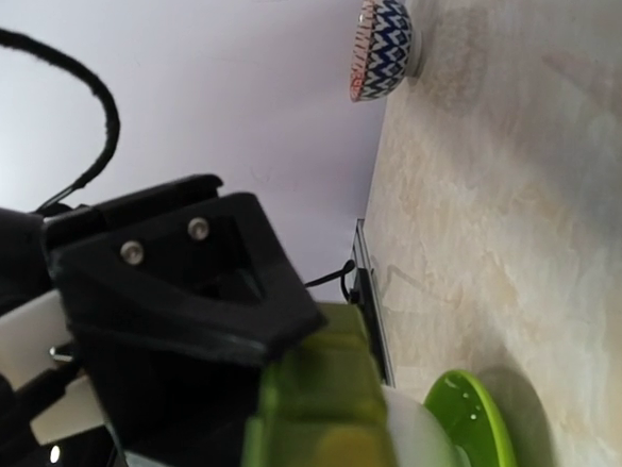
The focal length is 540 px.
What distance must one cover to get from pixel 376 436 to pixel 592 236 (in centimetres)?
14.9

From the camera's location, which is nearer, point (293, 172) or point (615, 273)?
point (615, 273)

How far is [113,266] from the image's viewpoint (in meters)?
0.13

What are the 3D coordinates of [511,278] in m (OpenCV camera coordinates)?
(0.101, 0.022, 0.261)

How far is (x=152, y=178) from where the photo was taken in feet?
2.48

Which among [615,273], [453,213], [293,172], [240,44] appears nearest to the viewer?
[615,273]

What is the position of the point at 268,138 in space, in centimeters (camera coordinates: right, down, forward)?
(-5.8, -12.9, 73.1)

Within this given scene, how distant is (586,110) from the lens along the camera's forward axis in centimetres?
20.4

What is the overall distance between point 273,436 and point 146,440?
97 mm

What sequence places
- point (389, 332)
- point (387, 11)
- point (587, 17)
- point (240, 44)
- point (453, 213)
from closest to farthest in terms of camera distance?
1. point (587, 17)
2. point (453, 213)
3. point (387, 11)
4. point (389, 332)
5. point (240, 44)

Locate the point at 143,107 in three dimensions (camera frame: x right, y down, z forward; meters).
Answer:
(-0.229, -0.171, 0.711)

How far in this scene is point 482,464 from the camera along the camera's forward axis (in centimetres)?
25.0

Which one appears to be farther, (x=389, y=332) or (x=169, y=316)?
(x=389, y=332)

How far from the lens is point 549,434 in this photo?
204 mm

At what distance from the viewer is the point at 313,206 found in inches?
30.57

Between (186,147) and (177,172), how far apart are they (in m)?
0.04

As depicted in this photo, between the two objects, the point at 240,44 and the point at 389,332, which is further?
the point at 240,44

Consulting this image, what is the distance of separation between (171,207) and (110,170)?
0.63m

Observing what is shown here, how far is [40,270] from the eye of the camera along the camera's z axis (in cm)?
21.0

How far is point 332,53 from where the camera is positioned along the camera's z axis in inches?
26.74

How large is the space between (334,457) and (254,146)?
68.1 centimetres

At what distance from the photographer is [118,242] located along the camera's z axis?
14.1 centimetres

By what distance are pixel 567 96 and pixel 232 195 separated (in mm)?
155
